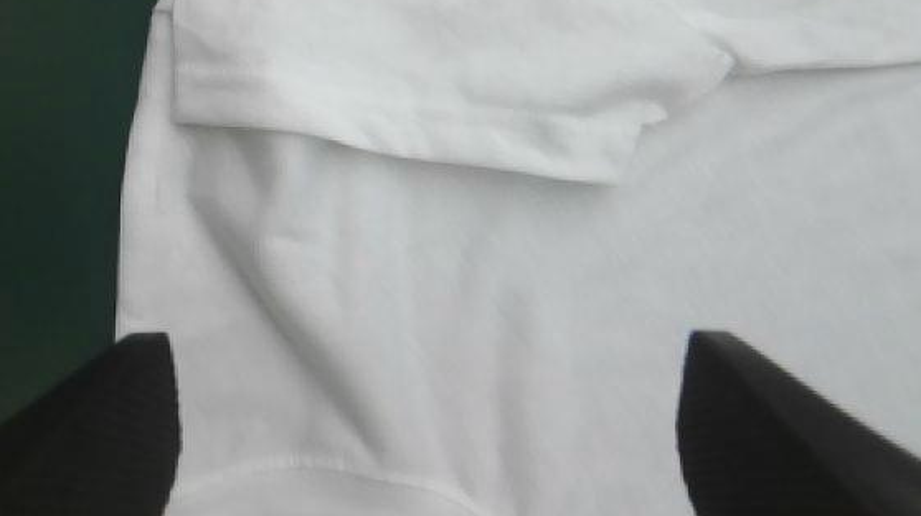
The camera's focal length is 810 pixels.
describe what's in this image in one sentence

Two dark gripper fingers are over a white short-sleeved garment lying on a dark green surface, with one sleeve lying across its body.

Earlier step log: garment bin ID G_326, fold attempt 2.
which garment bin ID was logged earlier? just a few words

Bin G_326

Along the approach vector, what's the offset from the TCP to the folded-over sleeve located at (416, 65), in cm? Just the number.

20.7

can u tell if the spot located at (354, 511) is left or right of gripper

left

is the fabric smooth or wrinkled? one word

Wrinkled

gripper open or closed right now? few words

It's open

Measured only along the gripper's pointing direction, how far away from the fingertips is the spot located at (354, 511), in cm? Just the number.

12.6

